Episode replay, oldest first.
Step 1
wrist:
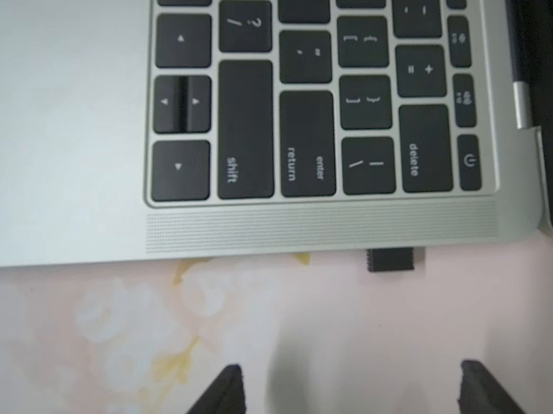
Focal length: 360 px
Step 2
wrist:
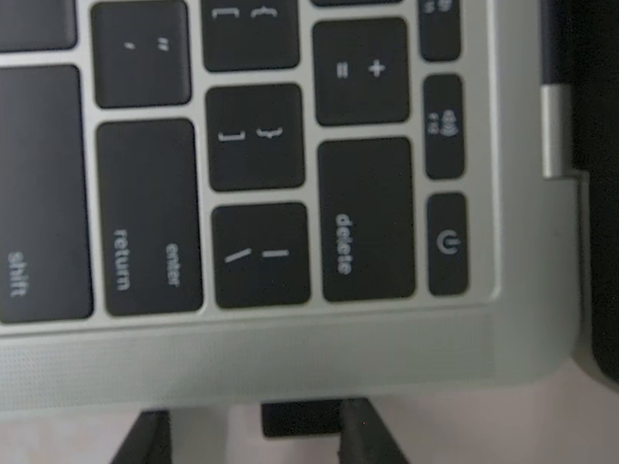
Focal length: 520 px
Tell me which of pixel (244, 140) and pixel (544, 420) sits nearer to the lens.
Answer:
Pixel (244, 140)
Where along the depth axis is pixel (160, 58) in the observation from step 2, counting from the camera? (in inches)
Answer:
Around 3.2 inches
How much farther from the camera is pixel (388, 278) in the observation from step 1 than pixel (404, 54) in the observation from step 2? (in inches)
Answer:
1.1 inches
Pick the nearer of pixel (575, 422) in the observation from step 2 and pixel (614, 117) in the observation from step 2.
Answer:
Pixel (614, 117) in the observation from step 2
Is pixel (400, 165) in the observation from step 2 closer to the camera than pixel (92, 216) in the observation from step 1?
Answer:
Yes
